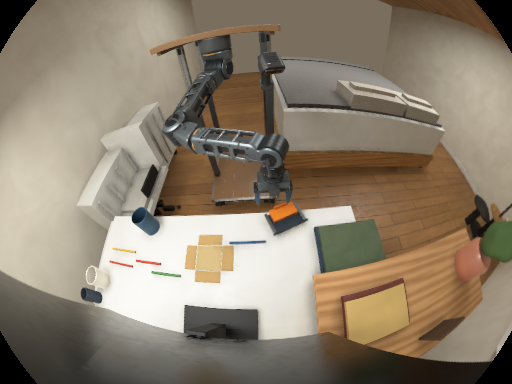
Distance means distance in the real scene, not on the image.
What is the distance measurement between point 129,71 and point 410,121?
9.810 feet

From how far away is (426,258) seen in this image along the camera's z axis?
447 mm

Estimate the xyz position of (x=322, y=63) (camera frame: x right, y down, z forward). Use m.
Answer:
(1.096, -2.117, 2.203)

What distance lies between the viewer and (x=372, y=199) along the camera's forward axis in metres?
1.519

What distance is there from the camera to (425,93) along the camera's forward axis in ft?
7.103

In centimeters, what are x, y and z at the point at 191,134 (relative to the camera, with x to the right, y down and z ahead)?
(-19.1, -17.0, 47.6)

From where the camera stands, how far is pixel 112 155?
101.2 centimetres

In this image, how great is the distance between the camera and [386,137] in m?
1.379

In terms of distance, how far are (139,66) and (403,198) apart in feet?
11.105

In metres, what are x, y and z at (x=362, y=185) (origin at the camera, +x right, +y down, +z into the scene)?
(1.133, -0.069, 1.630)

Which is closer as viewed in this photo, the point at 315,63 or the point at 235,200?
the point at 235,200

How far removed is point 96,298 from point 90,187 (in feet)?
2.536

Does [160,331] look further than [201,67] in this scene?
No

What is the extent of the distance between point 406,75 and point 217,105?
4.735 metres

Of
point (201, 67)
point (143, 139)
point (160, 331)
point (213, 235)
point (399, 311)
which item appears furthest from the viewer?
point (201, 67)

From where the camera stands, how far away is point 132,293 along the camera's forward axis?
52.1cm

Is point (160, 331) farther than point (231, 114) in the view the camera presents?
No

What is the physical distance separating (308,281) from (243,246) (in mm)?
274

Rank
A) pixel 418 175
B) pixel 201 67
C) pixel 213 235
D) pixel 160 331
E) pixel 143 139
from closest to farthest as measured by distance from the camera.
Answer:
pixel 160 331 < pixel 213 235 < pixel 143 139 < pixel 201 67 < pixel 418 175

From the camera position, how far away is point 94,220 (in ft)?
3.123

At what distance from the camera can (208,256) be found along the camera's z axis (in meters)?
0.620

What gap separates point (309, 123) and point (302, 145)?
241 millimetres

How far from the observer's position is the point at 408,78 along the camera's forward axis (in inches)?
99.32
